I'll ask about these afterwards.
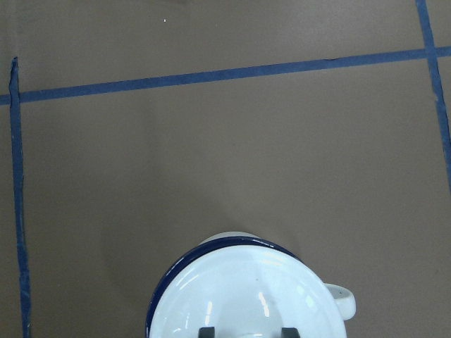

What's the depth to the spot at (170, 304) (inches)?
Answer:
7.1 in
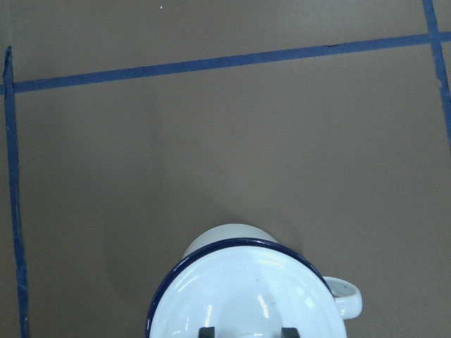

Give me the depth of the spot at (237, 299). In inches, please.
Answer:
7.1 in
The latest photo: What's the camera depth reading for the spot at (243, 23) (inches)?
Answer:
12.1 in
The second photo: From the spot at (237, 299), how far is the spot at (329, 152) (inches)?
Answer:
6.7 in
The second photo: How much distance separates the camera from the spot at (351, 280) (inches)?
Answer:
11.4 in
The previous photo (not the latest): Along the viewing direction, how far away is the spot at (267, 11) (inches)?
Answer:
12.5 in
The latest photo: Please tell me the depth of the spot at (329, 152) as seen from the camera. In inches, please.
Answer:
11.7 in
